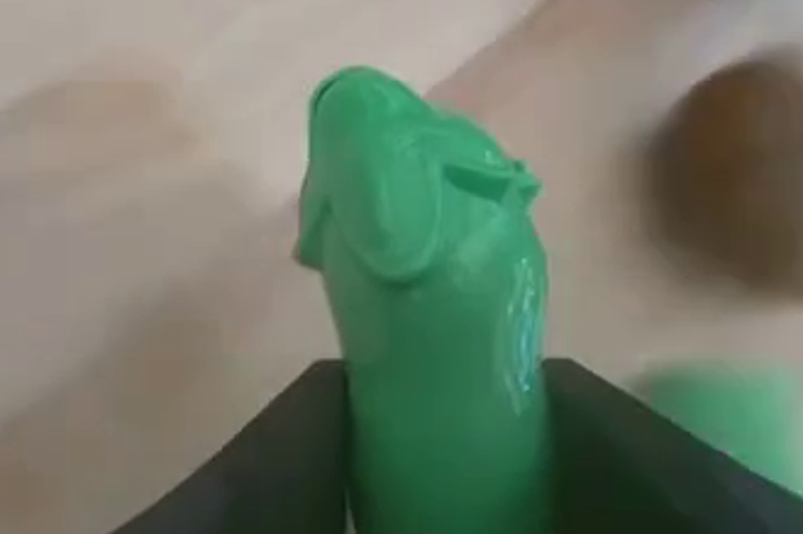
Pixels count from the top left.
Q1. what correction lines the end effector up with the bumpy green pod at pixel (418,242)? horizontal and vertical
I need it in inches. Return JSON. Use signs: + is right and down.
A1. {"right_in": -0.2, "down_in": -1.0}

